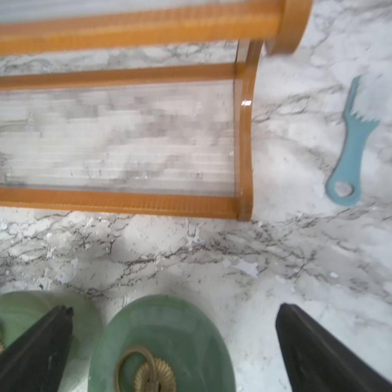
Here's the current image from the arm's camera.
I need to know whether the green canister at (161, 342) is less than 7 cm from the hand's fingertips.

yes

